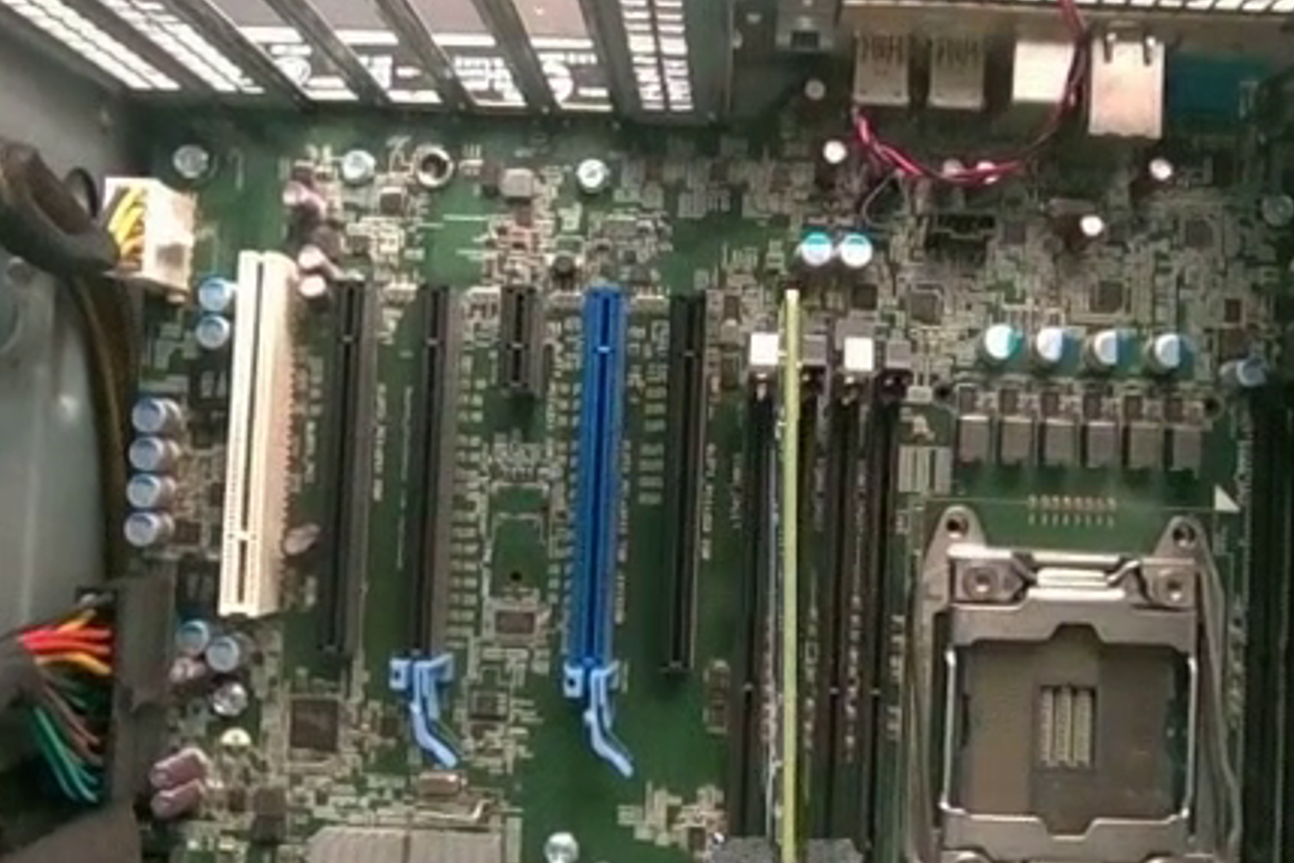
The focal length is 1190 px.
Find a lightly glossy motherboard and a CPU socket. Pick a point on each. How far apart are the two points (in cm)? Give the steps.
Lightly glossy motherboard: pixel (640, 511), depth ≈ 29.4 cm
CPU socket: pixel (1063, 773), depth ≈ 28.9 cm
Gap in the image plane ≈ 12.1 cm
Depth gap = 29.4 - 28.9 = 0.5 cm
Total distance = sqrt(gap in the image plane^2 + depth gap^2) = sqrt(12.1^2 + 0.5^2) = 12.1 cm
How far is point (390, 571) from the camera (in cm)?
29.2
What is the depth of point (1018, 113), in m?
0.279
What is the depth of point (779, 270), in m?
0.296
